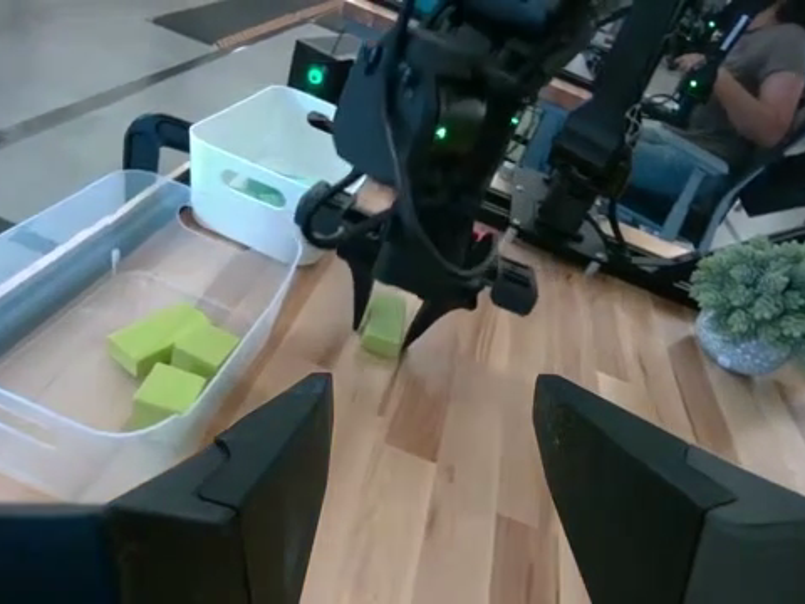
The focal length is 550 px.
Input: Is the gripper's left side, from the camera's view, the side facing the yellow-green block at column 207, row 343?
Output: Yes.
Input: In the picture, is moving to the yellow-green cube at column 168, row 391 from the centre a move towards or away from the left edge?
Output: Towards.
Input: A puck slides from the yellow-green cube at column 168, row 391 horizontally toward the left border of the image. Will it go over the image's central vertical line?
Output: No.
